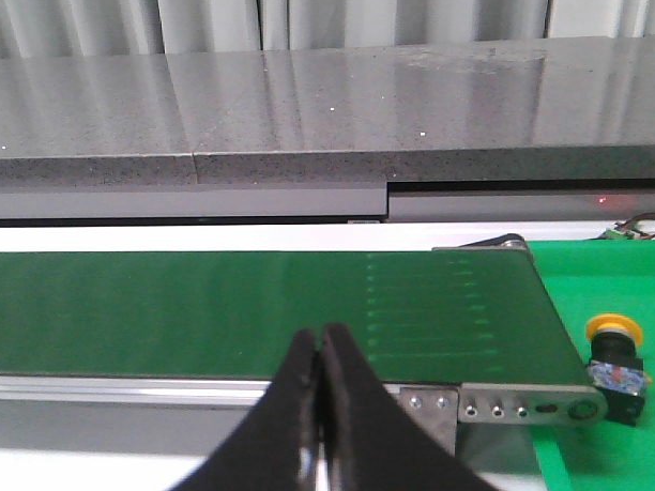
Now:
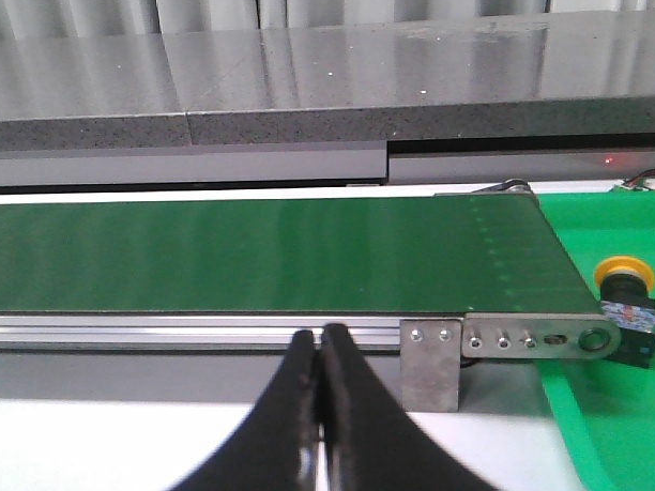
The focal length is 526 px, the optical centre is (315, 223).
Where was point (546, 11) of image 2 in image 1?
[544, 36]
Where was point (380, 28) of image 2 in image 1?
[381, 53]
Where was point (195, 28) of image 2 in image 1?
[198, 48]
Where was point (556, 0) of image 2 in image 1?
[554, 22]
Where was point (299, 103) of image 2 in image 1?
[302, 143]
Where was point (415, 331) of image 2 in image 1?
[414, 398]
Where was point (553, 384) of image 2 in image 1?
[543, 446]
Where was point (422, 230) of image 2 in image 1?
[421, 289]
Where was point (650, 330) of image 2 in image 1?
[636, 392]
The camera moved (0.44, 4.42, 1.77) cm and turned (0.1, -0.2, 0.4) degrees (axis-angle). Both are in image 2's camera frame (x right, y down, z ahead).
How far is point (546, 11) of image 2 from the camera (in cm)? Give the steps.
Same point in image 1: (544, 36)
Lens distortion: small
Without the rotation = (544, 36) rotated by (-0.1, 0.2, -0.4) degrees = (545, 35)
Disparity in y = 35 − 11 = 24 px
Pixels from centre = 35 − 223 = -188 px
Depth = (focal length × move down − pixels from centre × move ahead) ÷ disparity = (526 × 4.42 − (-188) × 1.77) ÷ 24 = (2324.92 − (-332.76)) ÷ 24 = 2657.68 ÷ 24 = 110.7 cm
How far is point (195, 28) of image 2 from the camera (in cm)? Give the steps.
Same point in image 1: (198, 48)
Lens distortion: small
Without the rotation = (198, 48) rotated by (-0.1, 0.2, -0.4) degrees = (199, 50)
Disparity in y = 50 − 28 = 22 px
Pixels from centre = 50 − 223 = -173 px
Depth = (focal length × move down − pixels from centre × move ahead) ÷ disparity = (526 × 4.42 − (-173) × 1.77) ÷ 22 = (2324.92 − (-306.21)) ÷ 22 = 2631.13 ÷ 22 = 119.6 cm
